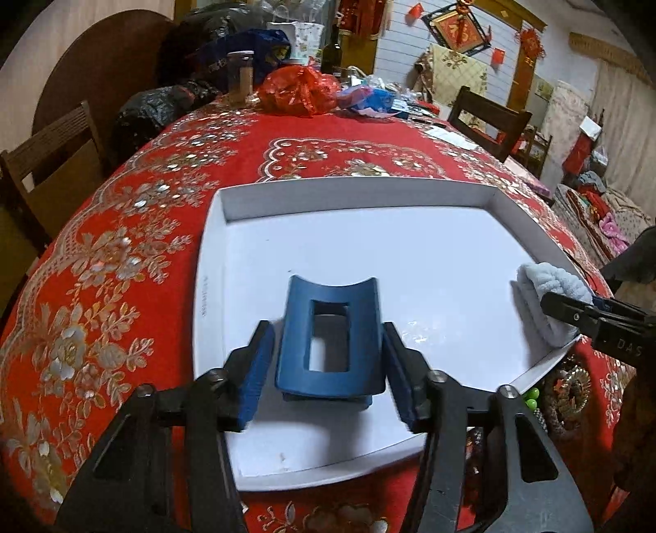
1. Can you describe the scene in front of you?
A shallow white tray sits on a table covered with a red, floral-patterned cloth, and a blue object with an opening in its middle is in the tray between your gripper jaws. A light-coloured folded cloth is at the tray's right side, near another dark gripper. Bags and other items are piled at the far side of the table, with wooden chairs and red hanging decorations in the room beyond.
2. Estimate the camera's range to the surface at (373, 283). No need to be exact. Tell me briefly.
It's about 0.13 meters away.
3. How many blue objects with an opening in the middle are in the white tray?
Just one
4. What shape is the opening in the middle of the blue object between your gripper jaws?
Roughly rectangular
